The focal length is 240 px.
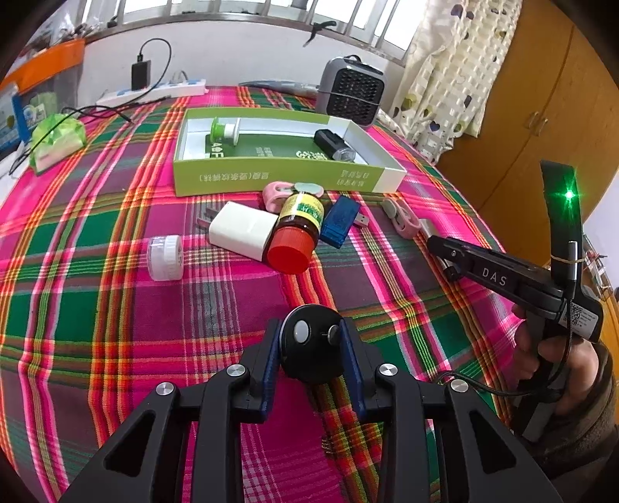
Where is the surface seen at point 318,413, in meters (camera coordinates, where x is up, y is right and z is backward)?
(-0.079, 0.005, -0.108)

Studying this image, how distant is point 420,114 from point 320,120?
0.550 meters

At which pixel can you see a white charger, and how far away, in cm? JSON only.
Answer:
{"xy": [242, 230], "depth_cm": 14.6}

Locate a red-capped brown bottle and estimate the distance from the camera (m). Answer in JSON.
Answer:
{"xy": [296, 232], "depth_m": 0.145}

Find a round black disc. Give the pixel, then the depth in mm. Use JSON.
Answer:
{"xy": [310, 350], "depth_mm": 106}

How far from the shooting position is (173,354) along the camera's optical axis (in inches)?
4.18

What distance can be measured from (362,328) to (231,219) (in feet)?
0.362

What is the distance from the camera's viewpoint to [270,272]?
0.508 ft

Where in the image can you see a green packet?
(56, 141)

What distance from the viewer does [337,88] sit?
1.021ft

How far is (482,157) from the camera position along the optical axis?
0.764 m

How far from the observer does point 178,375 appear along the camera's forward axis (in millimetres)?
100

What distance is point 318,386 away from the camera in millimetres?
118

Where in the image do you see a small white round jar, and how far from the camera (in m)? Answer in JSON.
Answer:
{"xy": [166, 257], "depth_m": 0.114}

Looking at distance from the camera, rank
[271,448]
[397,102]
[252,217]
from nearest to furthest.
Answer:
[271,448] < [252,217] < [397,102]

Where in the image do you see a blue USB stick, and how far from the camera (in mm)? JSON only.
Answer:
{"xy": [341, 221], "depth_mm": 185}

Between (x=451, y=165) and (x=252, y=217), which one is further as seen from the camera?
(x=451, y=165)

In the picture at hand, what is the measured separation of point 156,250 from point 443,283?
227 millimetres

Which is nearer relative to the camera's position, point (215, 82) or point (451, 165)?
point (215, 82)

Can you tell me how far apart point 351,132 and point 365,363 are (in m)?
0.333

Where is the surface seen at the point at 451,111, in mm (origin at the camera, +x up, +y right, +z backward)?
(628, 590, -708)

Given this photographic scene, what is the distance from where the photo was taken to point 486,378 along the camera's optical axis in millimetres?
142

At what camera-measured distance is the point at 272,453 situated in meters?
0.089
